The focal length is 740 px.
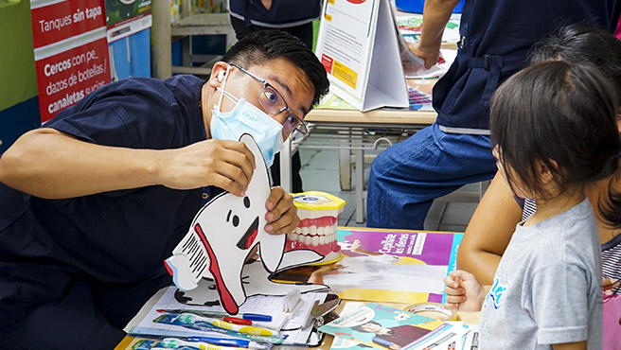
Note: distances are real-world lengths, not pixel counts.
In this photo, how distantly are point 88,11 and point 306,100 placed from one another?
9.58 ft

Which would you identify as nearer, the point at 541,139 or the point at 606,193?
the point at 541,139

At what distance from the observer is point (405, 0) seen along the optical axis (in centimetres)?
470

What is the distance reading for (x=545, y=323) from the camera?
104 centimetres

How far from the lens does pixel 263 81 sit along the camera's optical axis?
167cm

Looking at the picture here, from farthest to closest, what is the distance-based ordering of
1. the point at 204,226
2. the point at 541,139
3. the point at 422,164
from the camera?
1. the point at 422,164
2. the point at 204,226
3. the point at 541,139

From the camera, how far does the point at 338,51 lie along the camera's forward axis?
294 centimetres

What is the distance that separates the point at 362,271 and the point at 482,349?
575 mm

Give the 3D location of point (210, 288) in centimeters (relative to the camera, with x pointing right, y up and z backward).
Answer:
(-22, -25, -161)

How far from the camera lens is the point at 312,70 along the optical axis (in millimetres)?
1727

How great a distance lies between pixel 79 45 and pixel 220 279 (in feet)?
10.3

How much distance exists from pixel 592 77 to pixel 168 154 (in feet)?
2.51

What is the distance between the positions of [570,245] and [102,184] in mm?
863

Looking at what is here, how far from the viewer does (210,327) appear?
1.44m

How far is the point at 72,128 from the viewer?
1481 millimetres

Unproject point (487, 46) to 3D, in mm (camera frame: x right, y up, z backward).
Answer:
(545, 394, -2275)

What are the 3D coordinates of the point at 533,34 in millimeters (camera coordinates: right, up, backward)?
(665, 420, -2213)

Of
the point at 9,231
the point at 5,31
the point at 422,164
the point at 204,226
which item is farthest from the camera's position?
the point at 5,31

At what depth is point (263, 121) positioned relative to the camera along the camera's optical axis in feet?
5.28

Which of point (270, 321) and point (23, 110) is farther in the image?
point (23, 110)

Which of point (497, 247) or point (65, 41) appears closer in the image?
point (497, 247)

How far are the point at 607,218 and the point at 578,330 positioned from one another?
52 centimetres

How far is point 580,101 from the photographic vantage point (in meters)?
1.04
